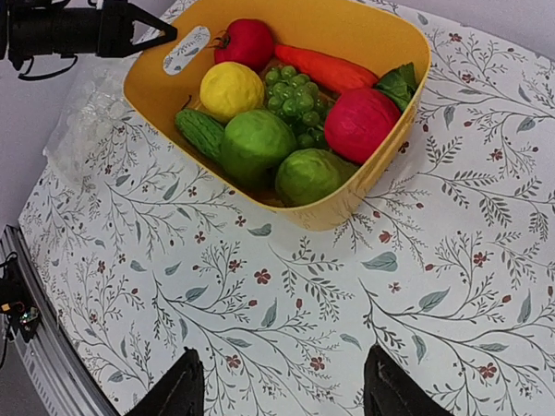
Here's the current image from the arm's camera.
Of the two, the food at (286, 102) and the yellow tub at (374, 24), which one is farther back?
the food
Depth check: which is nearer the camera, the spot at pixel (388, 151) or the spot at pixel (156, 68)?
the spot at pixel (388, 151)
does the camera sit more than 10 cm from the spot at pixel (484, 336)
yes
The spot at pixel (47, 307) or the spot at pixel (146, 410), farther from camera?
the spot at pixel (47, 307)
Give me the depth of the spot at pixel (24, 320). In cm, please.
40.9 cm
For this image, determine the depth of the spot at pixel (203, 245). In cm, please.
35.6 cm
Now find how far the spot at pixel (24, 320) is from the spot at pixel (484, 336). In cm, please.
66.8 cm
